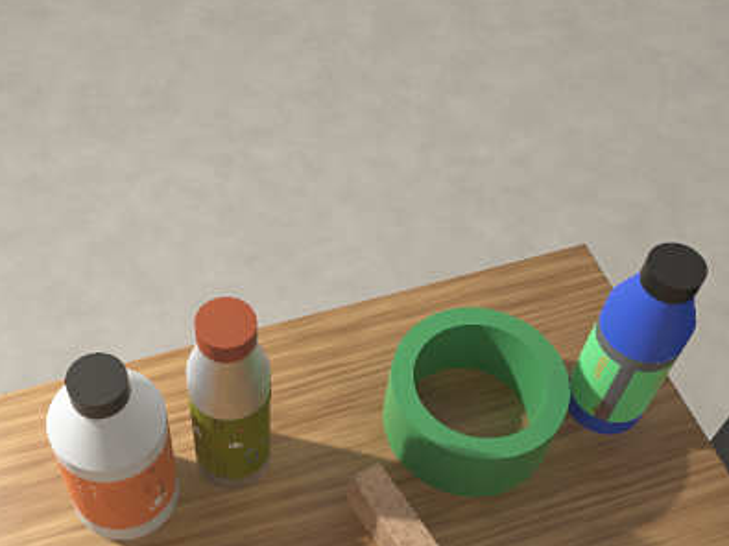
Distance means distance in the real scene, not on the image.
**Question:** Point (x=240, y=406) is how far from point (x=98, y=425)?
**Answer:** 7.1 centimeters

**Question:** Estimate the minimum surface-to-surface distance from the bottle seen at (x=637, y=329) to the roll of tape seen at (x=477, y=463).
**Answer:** 1.3 centimeters

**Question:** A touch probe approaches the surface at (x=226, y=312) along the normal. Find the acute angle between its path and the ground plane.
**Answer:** 90 degrees

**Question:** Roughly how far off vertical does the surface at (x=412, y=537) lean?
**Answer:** 90 degrees

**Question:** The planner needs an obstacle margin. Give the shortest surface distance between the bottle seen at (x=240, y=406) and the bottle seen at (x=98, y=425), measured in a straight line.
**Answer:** 1.3 centimeters

